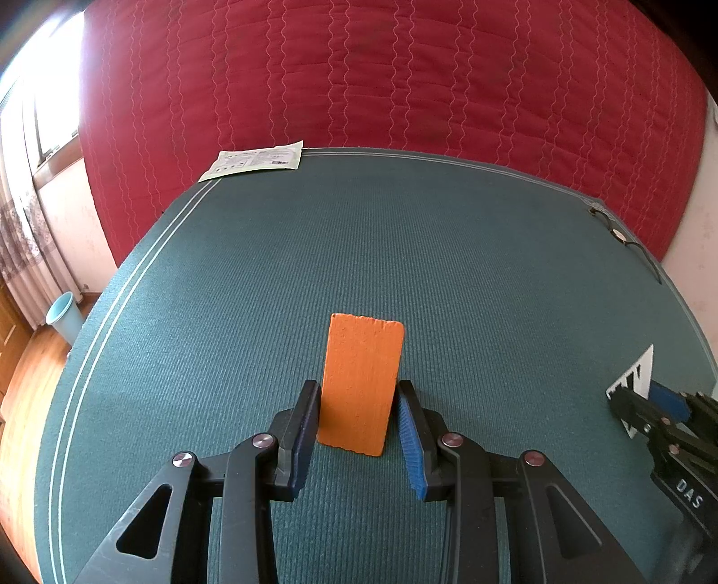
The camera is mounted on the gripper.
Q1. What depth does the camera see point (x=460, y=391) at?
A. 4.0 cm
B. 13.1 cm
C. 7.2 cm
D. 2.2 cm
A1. B

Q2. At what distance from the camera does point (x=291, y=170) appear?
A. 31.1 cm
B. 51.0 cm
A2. A

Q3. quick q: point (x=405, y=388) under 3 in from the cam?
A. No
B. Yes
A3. A

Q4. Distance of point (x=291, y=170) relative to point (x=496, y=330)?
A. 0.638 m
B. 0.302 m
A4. B

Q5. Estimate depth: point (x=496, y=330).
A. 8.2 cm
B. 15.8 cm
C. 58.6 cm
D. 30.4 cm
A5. B

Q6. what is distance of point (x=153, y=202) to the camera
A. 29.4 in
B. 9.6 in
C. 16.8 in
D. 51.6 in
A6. C

